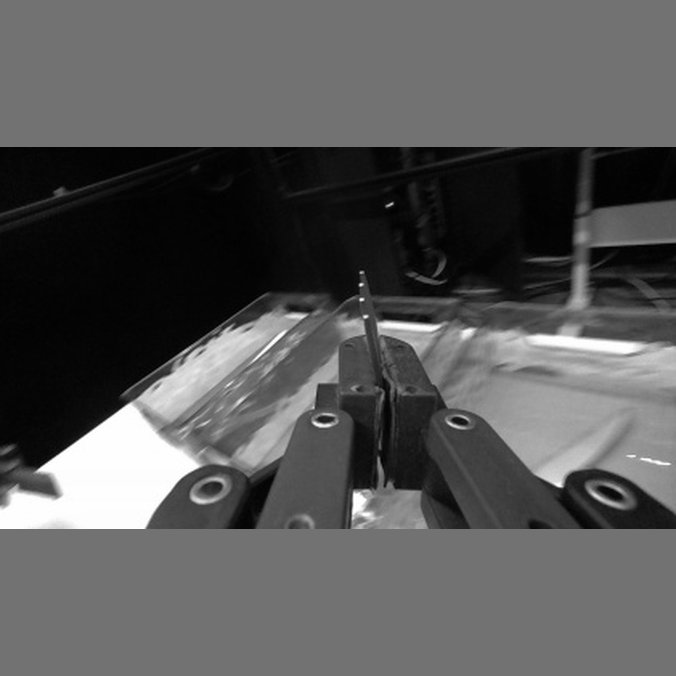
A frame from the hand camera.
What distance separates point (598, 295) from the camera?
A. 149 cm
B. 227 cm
A
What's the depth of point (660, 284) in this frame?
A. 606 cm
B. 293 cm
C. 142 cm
C
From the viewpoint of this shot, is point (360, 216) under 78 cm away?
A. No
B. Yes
A
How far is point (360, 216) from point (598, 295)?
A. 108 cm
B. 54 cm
A
